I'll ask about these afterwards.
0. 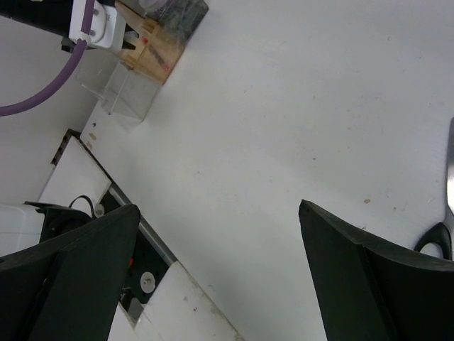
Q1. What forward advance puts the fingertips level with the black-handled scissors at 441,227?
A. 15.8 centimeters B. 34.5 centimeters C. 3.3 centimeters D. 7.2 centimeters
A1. C

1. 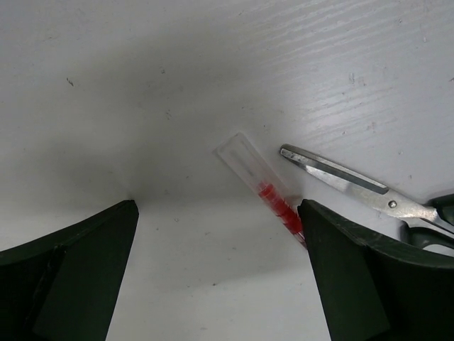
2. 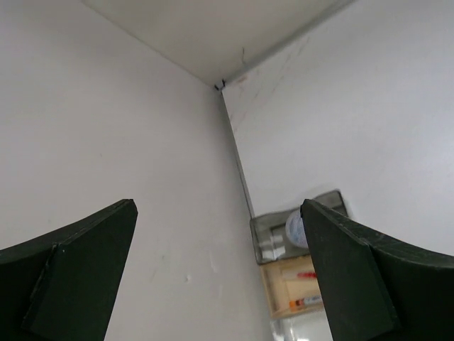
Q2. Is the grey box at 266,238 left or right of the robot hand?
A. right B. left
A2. A

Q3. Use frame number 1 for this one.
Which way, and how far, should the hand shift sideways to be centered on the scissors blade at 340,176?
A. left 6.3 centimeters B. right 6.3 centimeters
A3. B

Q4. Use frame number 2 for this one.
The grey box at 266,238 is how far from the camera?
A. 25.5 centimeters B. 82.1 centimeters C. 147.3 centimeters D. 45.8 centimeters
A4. D

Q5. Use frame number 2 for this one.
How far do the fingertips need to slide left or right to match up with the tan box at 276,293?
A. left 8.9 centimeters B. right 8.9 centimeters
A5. B

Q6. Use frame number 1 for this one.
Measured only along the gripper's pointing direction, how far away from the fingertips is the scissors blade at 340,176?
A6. 0.7 centimeters

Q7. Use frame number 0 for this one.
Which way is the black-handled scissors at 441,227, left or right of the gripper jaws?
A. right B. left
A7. A

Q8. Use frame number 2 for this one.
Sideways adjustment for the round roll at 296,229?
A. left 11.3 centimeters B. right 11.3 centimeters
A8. B

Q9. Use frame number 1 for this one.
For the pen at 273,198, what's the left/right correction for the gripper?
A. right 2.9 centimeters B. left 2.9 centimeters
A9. A

